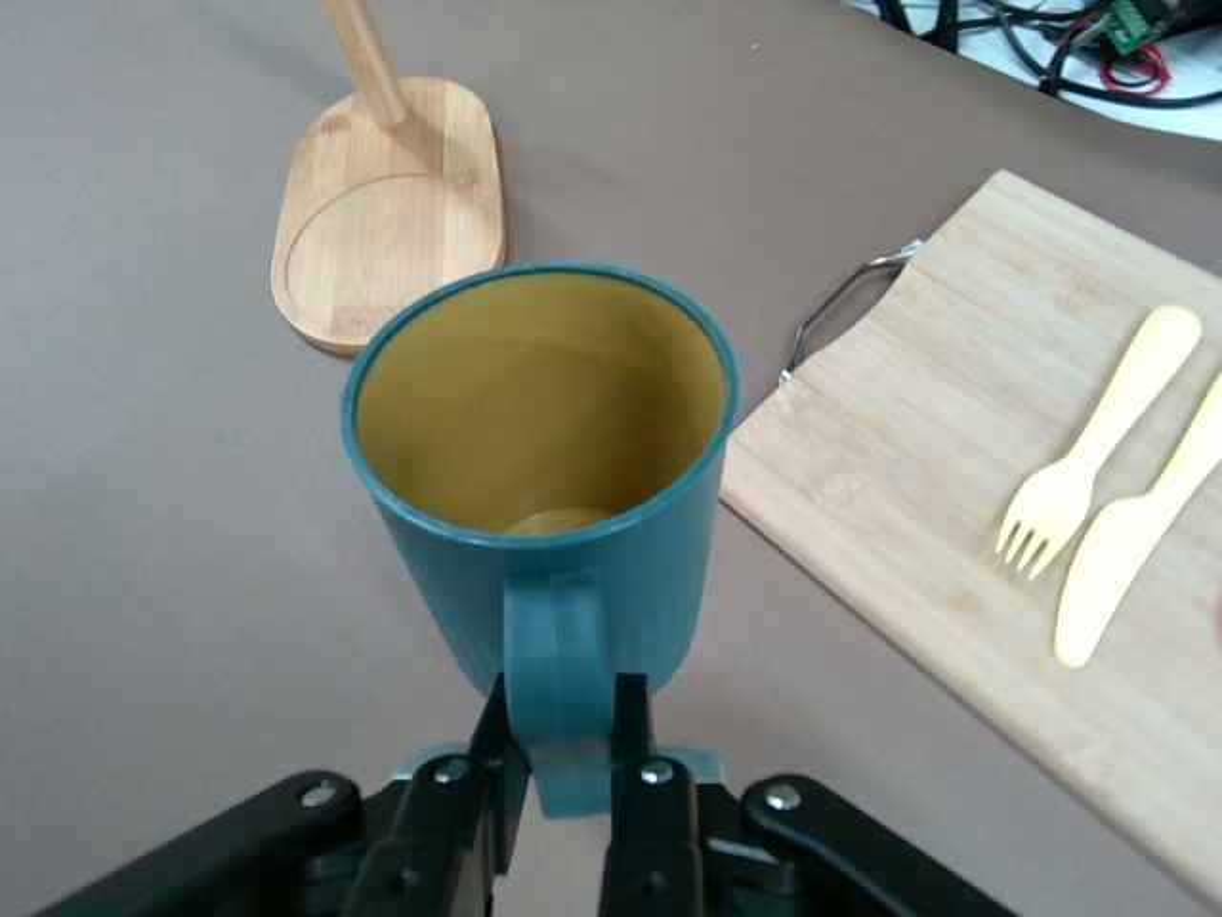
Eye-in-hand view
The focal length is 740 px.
To grasp the teal cup, what opening width is needed?
2.9 inches
How much length does the teal cup have?
4.3 inches
